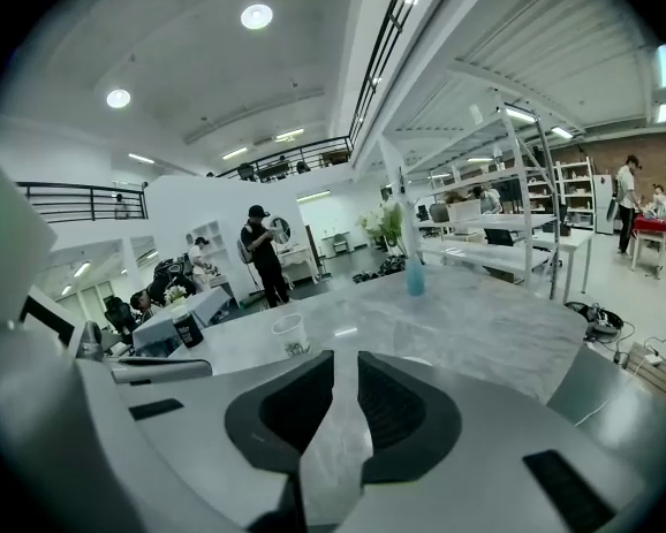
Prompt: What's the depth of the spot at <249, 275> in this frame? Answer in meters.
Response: 3.55 meters.

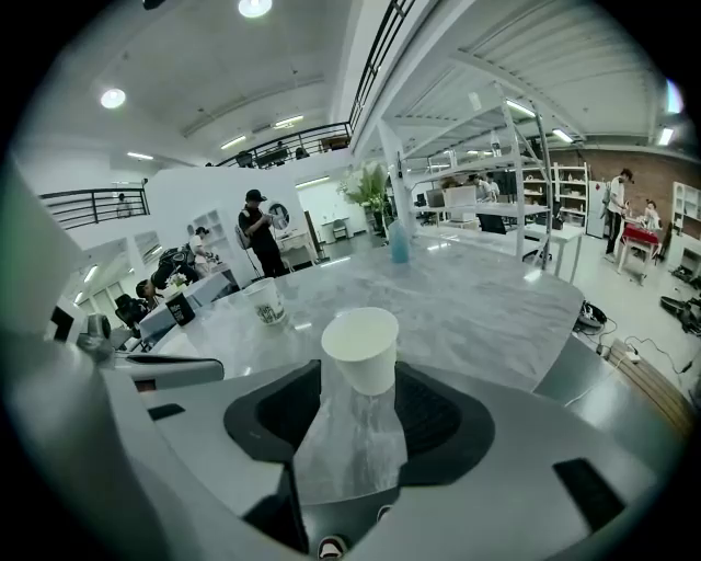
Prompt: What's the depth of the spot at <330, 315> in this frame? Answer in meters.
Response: 0.32 meters.

